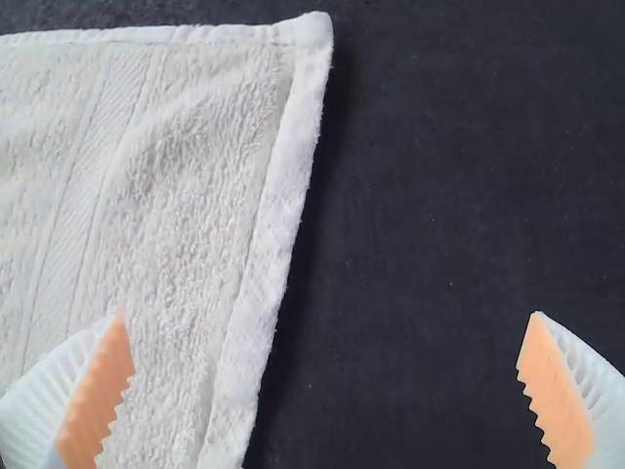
1. What's the camera's distance to point (83, 343)?
4.3 inches from the camera.
2. I need the actual distance from point (83, 343) to point (62, 131), not the on-screen one.
4.4 inches or so.
3. What is the distance between the camera and point (142, 436)?
It's roughly 6.0 inches from the lens.
4. Please tell me the depth of point (366, 213) as seen from the camera.
6.6 inches from the camera.
